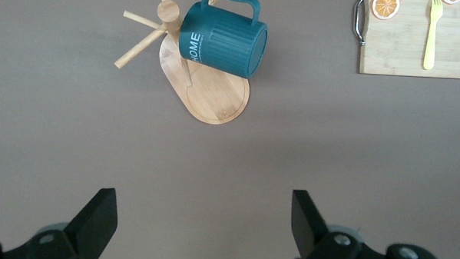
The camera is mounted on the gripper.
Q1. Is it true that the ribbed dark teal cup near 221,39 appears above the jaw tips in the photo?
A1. yes

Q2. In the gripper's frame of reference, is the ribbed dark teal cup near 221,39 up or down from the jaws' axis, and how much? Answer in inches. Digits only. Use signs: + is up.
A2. 4.4

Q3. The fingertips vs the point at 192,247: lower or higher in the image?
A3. higher

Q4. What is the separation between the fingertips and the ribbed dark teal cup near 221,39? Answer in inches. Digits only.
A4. 9.4

